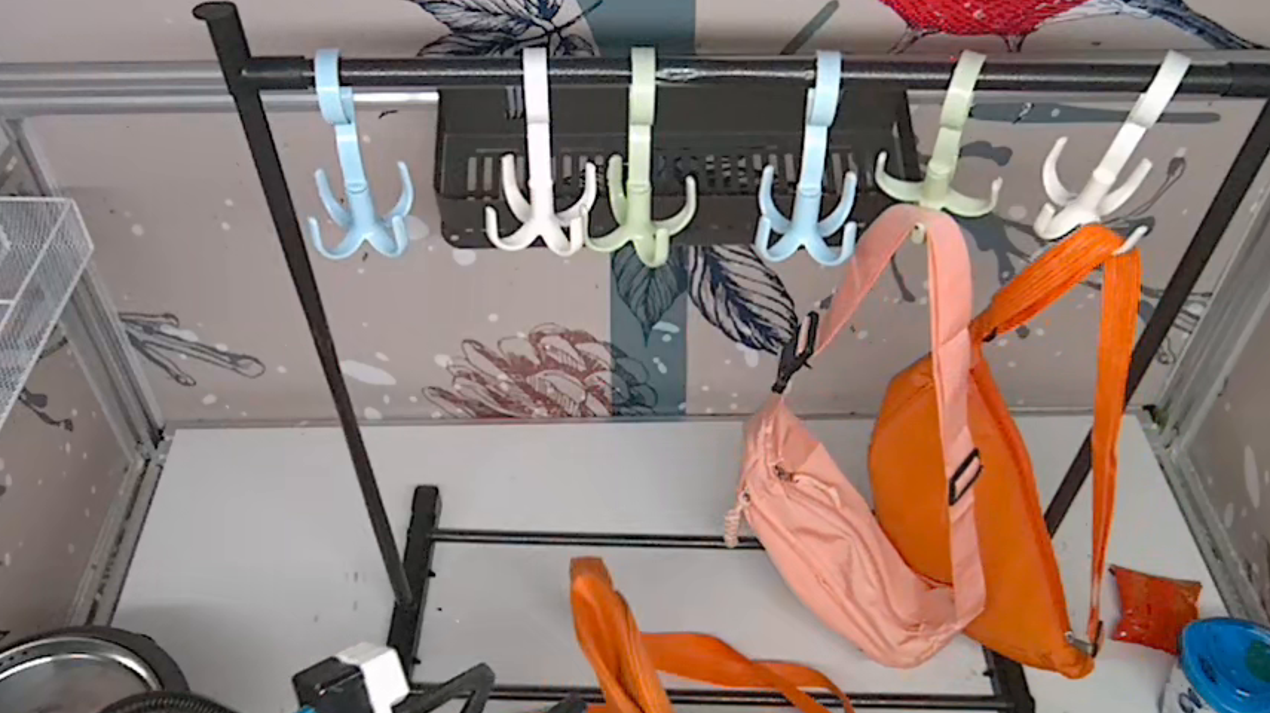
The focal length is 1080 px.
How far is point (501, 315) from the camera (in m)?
1.181
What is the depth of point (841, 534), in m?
0.956
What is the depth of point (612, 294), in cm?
115.9
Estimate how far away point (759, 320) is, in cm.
118.6
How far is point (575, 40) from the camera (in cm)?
95.7
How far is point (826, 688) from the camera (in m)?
0.973
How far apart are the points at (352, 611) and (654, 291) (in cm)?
46.0
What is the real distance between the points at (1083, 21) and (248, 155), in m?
0.723
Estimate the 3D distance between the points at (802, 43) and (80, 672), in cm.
79.4
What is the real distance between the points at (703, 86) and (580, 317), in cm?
55.6
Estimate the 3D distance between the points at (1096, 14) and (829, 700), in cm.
63.9
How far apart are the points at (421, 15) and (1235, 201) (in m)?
0.651
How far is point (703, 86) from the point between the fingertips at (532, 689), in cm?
36.7
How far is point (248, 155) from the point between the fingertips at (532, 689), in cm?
37.4
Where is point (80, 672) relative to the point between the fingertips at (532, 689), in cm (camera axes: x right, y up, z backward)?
-34.6, -1.4, -16.8
